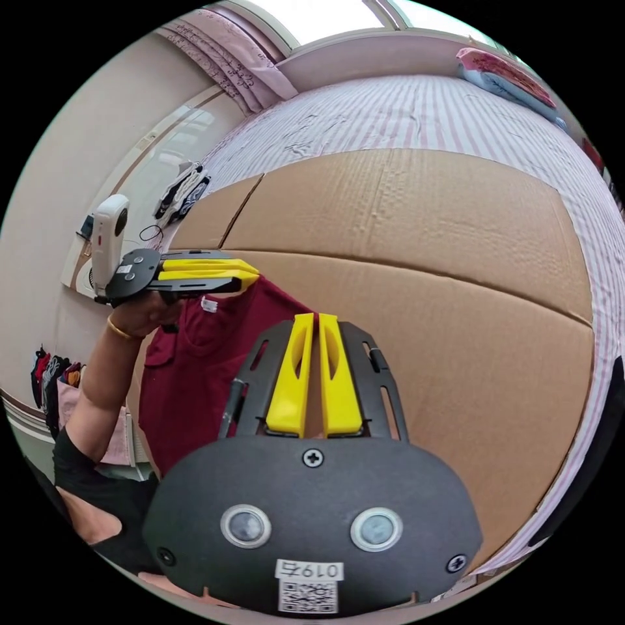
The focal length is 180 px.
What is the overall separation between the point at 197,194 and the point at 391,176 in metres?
1.64

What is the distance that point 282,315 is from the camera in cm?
37.8

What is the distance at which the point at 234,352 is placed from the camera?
412mm

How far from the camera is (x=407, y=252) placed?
30.1 centimetres

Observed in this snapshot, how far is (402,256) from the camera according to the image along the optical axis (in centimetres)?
30.3

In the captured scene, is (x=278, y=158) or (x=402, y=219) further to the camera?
(x=278, y=158)

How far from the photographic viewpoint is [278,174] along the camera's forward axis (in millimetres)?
597

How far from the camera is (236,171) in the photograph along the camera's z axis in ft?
3.17

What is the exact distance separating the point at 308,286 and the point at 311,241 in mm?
121

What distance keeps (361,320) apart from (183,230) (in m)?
1.34

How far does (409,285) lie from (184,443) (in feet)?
2.66

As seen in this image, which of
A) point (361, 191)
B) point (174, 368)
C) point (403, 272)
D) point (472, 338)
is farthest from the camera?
point (174, 368)

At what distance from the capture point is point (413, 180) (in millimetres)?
327

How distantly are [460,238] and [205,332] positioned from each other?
688 mm

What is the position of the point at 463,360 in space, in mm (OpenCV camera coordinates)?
(230, 63, 216)

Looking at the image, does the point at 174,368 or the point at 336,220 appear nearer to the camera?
the point at 336,220

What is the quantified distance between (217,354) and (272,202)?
0.52 m

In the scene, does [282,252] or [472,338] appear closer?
[472,338]

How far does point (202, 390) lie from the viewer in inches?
17.68

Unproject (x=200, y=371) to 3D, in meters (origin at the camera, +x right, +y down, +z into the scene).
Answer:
(-0.344, 0.159, 0.474)

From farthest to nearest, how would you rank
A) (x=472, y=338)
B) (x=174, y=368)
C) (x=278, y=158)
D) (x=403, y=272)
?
(x=278, y=158) → (x=174, y=368) → (x=403, y=272) → (x=472, y=338)

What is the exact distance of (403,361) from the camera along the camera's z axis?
0.26m

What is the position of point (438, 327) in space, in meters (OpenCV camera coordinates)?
(0.199, 0.013, 0.247)
